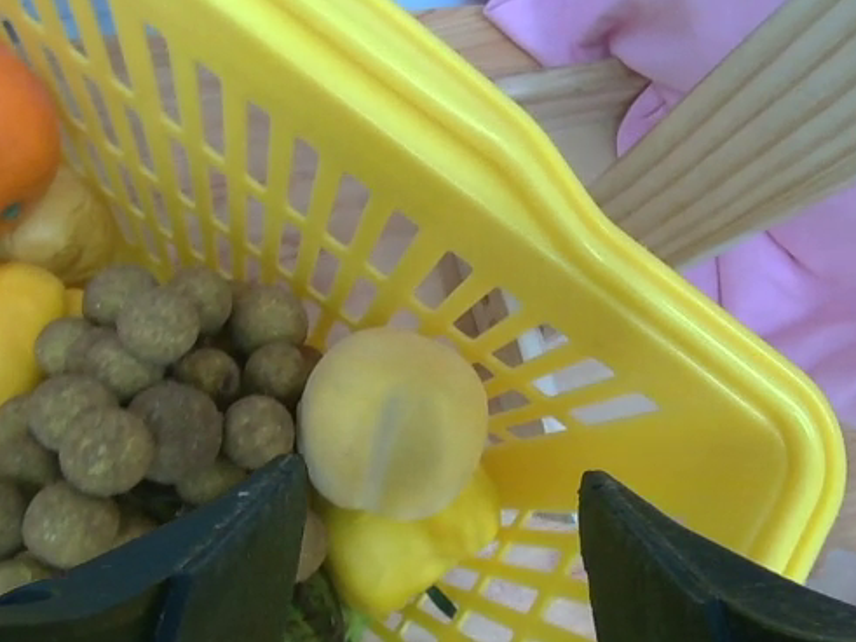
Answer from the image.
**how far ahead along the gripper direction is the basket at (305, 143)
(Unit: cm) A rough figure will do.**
7

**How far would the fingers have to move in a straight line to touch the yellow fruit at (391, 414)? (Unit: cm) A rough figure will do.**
5

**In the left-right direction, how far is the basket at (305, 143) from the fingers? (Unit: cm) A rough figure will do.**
left: 4

